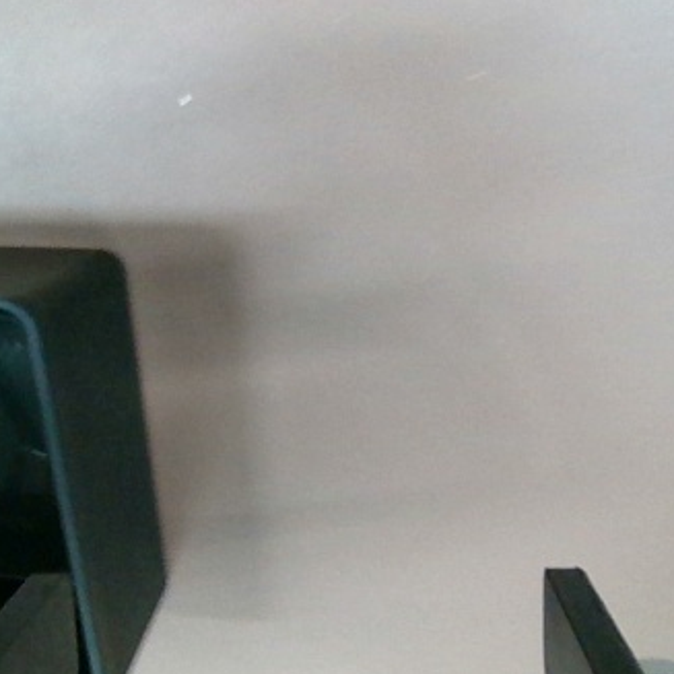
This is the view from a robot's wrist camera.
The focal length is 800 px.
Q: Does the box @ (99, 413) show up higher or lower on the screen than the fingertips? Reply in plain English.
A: The box @ (99, 413) is higher in the picture.
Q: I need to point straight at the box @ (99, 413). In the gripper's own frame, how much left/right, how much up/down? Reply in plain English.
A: The alignment correction needed for the box @ (99, 413) in gripper coordinates is 11.3 centimeters to the left and 2.4 centimeters down.
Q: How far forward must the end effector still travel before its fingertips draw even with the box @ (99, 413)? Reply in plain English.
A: Moving straight along its axis, the tool tip reaches the level of the box @ (99, 413) after 21.8 centimeters.
